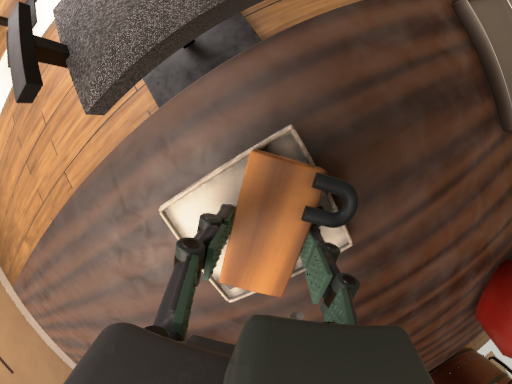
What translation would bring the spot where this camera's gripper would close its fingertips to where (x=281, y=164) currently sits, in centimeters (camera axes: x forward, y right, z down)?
(-1.3, 0.9, -5.6)

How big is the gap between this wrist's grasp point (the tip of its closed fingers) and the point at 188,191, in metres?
0.08

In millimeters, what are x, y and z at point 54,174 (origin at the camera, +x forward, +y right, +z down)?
(1047, -1364, -118)

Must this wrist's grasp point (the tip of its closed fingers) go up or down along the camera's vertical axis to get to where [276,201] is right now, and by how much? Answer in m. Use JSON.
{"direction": "up", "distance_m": 0.029}

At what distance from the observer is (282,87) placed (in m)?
0.18

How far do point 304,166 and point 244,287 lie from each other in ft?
0.38

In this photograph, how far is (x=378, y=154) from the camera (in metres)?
0.19

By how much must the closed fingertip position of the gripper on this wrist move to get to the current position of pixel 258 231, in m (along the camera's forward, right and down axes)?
(0.001, -0.007, -0.006)

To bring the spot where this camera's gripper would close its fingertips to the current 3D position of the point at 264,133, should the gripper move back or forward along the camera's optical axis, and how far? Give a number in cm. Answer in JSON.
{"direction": "forward", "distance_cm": 2.8}

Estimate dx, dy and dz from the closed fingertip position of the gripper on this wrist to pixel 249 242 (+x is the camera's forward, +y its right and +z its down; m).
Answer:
(0.004, -0.015, 0.004)

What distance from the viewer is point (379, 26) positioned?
158mm

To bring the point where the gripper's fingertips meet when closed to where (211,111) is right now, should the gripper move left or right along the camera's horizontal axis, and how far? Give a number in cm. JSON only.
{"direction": "left", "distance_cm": 5.1}

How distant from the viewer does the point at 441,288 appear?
0.23 metres

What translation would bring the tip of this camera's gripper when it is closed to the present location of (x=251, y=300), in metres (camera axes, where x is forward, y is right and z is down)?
(0.076, -0.015, 0.095)

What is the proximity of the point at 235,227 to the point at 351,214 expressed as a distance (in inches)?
3.52

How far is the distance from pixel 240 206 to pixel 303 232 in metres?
0.05

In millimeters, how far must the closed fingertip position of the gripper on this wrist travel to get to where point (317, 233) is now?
40

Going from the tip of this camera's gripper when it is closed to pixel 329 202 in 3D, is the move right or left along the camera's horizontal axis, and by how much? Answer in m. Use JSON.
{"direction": "right", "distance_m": 0.056}

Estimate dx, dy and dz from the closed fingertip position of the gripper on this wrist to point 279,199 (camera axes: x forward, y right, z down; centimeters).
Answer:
(-0.6, 0.8, -3.1)

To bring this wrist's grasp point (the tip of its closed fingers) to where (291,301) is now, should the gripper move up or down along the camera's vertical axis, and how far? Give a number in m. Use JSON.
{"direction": "down", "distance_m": 0.096}
